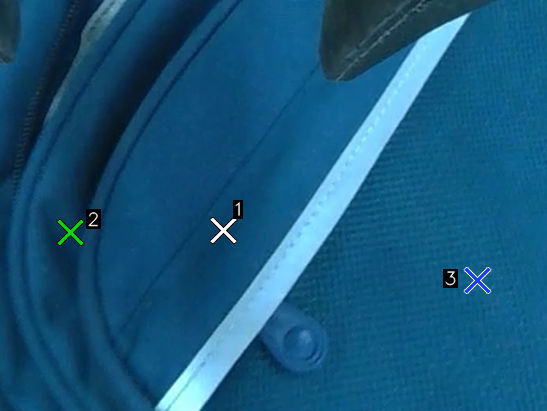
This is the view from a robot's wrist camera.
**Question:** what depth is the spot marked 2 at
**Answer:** Roughly 0.194 meters.

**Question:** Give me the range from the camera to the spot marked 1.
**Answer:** The spot marked 1 sits about 0.197 meters away.

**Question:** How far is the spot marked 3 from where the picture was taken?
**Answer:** 0.223 meters from the camera.

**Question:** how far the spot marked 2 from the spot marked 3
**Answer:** I'd say 0.124 meters.

